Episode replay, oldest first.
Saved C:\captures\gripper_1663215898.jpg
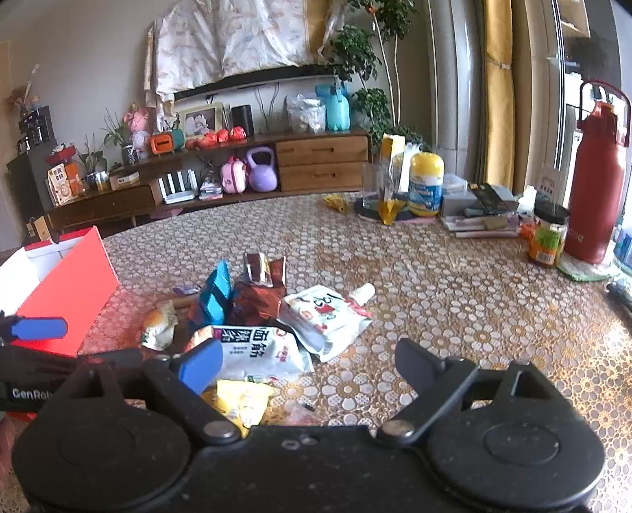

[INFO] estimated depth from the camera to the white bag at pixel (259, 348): 23.9 centimeters
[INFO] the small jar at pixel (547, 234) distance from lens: 33.7 centimeters
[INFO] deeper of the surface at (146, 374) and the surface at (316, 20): The surface at (316, 20)
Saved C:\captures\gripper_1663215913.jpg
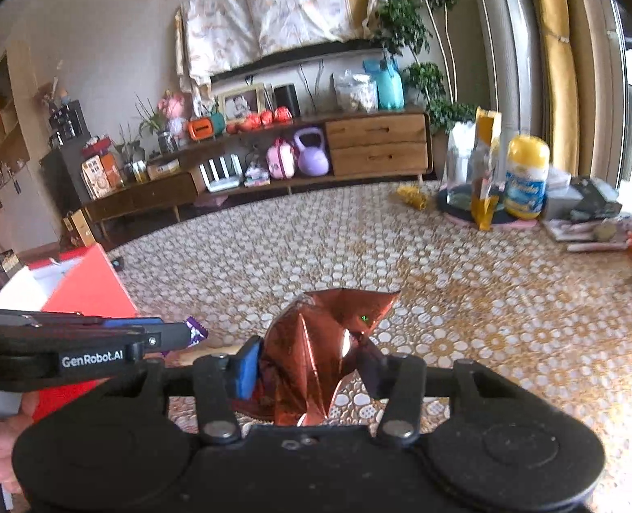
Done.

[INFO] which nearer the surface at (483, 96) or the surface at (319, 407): The surface at (319, 407)
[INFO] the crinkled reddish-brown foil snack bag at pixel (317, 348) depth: 12.0 centimeters
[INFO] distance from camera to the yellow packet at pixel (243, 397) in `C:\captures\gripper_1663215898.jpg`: 20.0 centimeters
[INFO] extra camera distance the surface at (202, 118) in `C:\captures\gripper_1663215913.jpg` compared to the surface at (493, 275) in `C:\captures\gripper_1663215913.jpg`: 129.2 centimeters
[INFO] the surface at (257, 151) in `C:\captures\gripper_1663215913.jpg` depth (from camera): 173.0 centimeters
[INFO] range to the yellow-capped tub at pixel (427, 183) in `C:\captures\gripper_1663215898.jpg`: 47.6 centimeters
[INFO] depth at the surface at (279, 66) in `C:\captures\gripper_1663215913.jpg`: 148.9 centimeters
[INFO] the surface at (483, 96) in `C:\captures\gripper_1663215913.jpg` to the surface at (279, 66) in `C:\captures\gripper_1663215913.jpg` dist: 114.3 centimeters
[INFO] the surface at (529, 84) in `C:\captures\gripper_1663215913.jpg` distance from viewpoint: 98.2 centimeters
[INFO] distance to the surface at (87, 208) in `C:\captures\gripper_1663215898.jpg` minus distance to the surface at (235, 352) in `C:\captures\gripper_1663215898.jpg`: 148.6 centimeters
